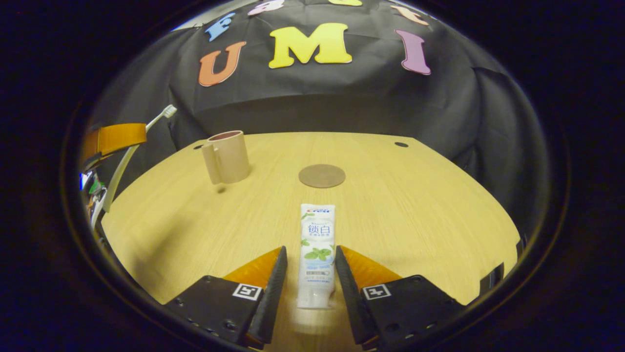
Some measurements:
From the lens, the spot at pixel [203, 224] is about 0.185 m away.
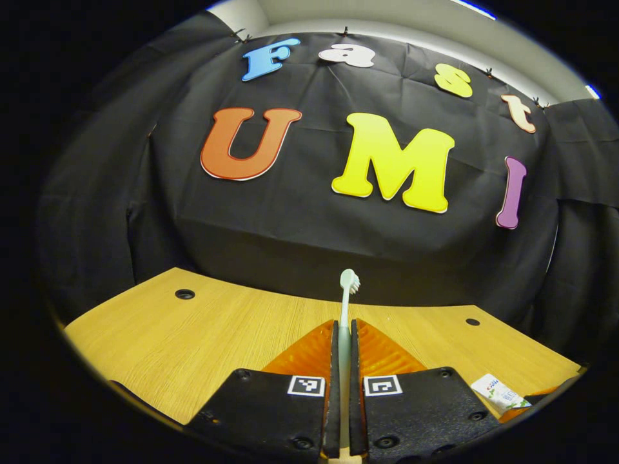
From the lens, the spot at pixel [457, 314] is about 0.468 m away.
